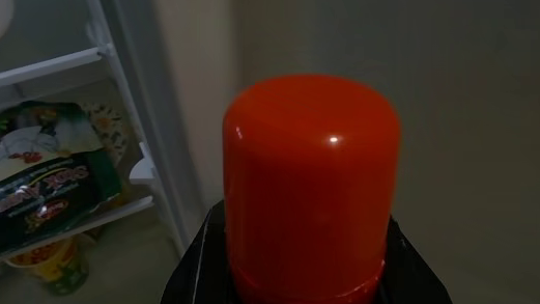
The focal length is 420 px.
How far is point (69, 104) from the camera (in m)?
0.57
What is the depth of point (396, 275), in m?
0.07
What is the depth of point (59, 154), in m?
0.52
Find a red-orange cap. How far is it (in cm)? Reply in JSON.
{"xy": [311, 140], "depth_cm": 5.6}
